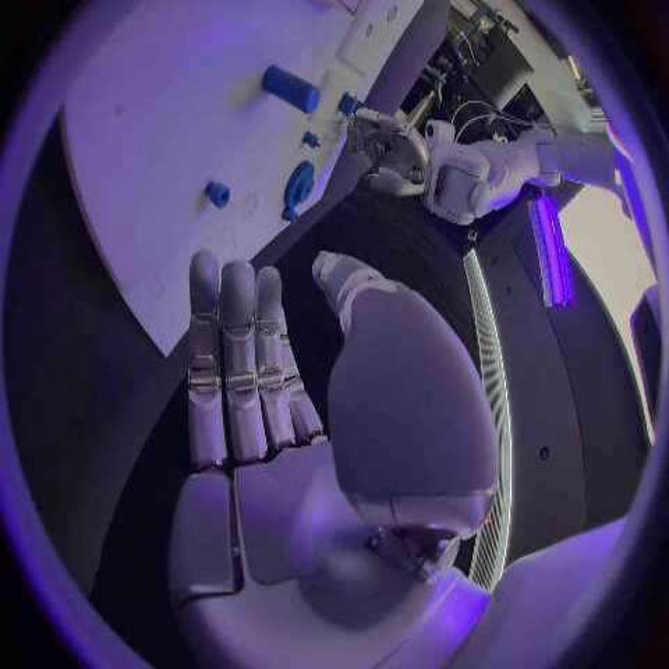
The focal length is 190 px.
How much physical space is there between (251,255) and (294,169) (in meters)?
0.117

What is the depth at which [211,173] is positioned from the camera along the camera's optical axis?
0.098 m

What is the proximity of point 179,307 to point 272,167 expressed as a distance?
151 millimetres

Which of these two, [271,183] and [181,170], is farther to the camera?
[271,183]

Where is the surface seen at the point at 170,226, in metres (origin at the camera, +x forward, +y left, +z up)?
(0.093, 0.109, 0.059)

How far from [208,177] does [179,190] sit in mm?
23

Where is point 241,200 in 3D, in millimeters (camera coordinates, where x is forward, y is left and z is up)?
(154, 85, 105)

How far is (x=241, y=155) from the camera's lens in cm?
11.4

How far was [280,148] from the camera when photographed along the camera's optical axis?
154 mm

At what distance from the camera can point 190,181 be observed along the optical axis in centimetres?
8.7

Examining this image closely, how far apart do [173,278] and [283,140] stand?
149 millimetres

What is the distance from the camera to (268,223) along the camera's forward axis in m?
0.245

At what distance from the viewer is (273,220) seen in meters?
0.256

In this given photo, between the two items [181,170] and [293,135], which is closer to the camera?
[181,170]

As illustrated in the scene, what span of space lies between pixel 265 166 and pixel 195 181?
0.085 meters

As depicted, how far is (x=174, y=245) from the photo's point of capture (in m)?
0.107

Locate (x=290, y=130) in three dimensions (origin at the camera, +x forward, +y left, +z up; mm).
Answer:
(146, 39, 167)

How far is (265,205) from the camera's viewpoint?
0.206 metres

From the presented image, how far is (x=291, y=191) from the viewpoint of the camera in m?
0.226

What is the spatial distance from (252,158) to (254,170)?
0.047ft
